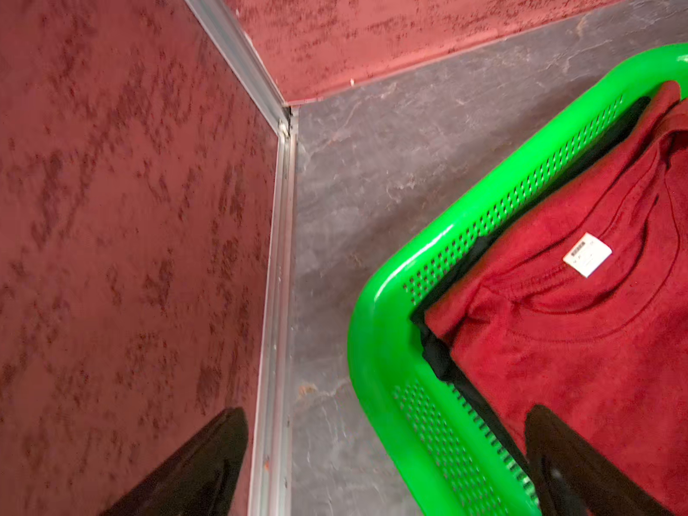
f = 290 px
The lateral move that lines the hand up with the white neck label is 15 centimetres right.
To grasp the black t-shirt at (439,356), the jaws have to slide right.
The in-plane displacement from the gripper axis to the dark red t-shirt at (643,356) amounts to 18 centimetres right and 6 centimetres down.
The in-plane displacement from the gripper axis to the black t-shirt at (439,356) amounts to 4 centimetres right and 9 centimetres down.
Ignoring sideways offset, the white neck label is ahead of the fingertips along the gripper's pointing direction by 13 centimetres.
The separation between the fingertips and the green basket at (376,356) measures 11 centimetres.
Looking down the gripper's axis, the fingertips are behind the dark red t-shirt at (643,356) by 8 centimetres.
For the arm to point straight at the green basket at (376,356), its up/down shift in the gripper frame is 6 centimetres down.
